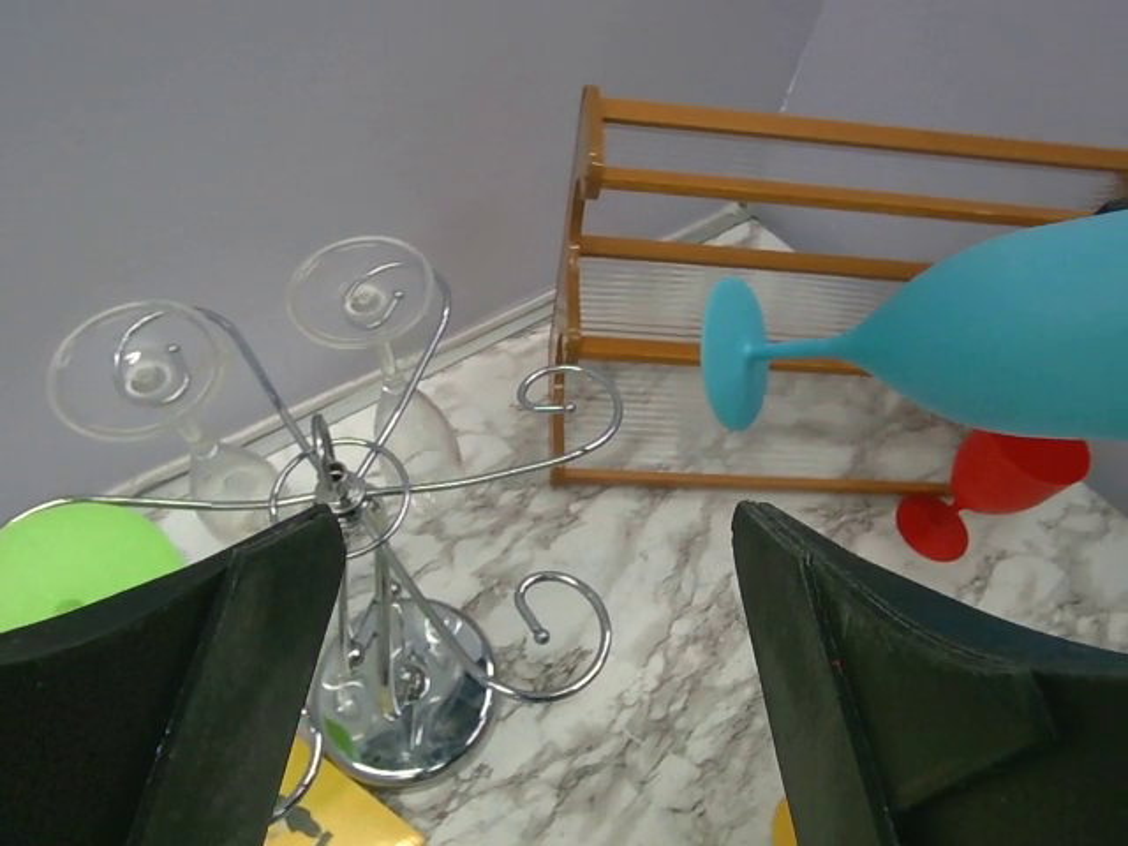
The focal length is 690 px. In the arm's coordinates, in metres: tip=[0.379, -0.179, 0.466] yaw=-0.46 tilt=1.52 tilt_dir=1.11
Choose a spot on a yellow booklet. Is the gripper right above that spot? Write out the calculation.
Yellow booklet: at (339, 811)
Spot straight below the gripper: (487, 823)
Offset right in the image ≈ -0.106 m
Offset up in the image ≈ 0.004 m
Image right, in the arm's axes = (cos(yaw), sin(yaw)) = (cos(-0.46), sin(-0.46)) = (0.896, -0.444)
Image up, in the arm's axes = (-sin(yaw), cos(yaw)) = (0.444, 0.896)
Move = offset right × image right + offset up × image up = -0.106 × (0.896, -0.444) + 0.004 × (0.444, 0.896) = (-0.093, 0.051) m
New position = tip + move = (0.379, -0.179) + (-0.093, 0.051) = (0.286, -0.128) m
Length of the move = √((-0.093)² + 0.051²) = 0.106 m
Lined up (within 0.02 m)? 0.106 ≥ 0.02, so no
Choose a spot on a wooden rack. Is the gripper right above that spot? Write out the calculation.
Wooden rack: at (573, 344)
Spot straight below the gripper: (487, 823)
Offset right in the image ≈ 0.043 m
Offset up in the image ≈ 0.316 m
Image right, in the arm's axes = (cos(yaw), sin(yaw)) = (cos(-0.46), sin(-0.46)) = (0.896, -0.444)
Image up, in the arm's axes = (-sin(yaw), cos(yaw)) = (0.444, 0.896)
Move = offset right × image right + offset up × image up = 0.043 × (0.896, -0.444) + 0.316 × (0.444, 0.896) = (0.179, 0.264) m
New position = tip + move = (0.379, -0.179) + (0.179, 0.264) = (0.558, 0.085) m
Length of the move = √(0.179² + 0.264²) = 0.319 m
Lined up (within 0.02 m)? 0.319 ≥ 0.02, so no
